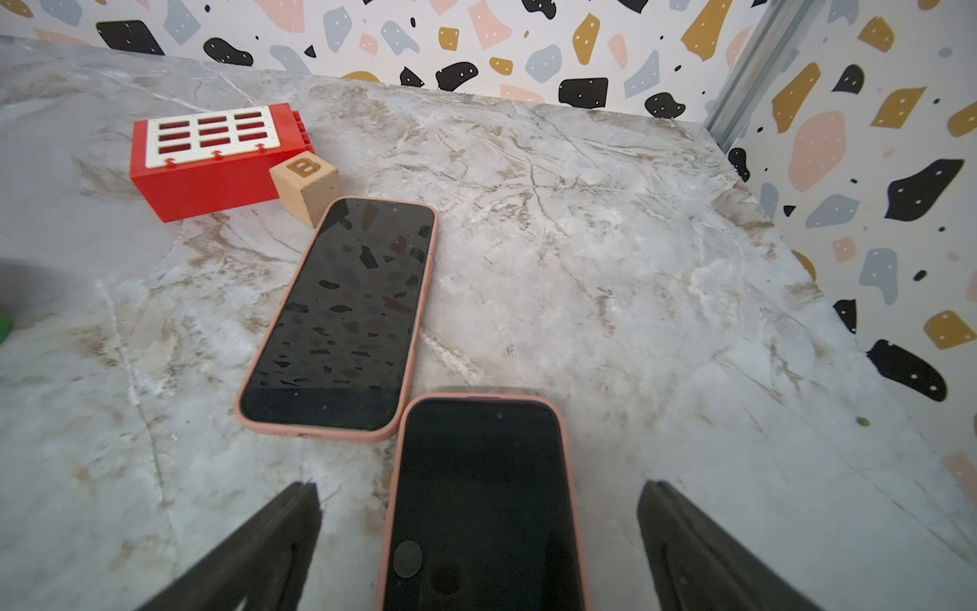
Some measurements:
tool tip to the wooden cube at (303, 176)	20.4 centimetres
claw tip to the pink-cased phone at (262, 427) distance	10.6 centimetres
